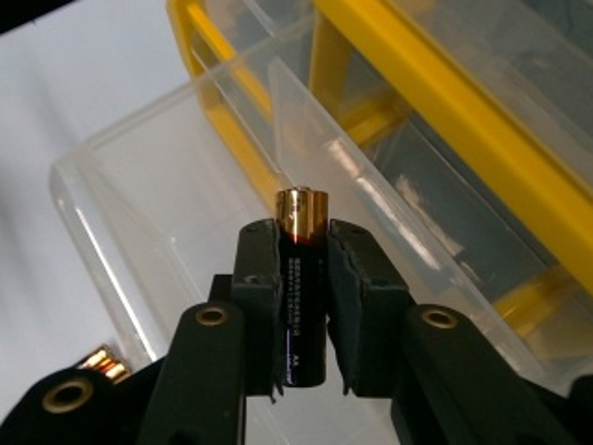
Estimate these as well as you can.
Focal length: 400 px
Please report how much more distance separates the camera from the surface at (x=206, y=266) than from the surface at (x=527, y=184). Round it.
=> about 8 inches
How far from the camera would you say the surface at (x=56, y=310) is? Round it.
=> about 11 inches
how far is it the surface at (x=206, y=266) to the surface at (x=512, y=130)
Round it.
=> about 10 inches
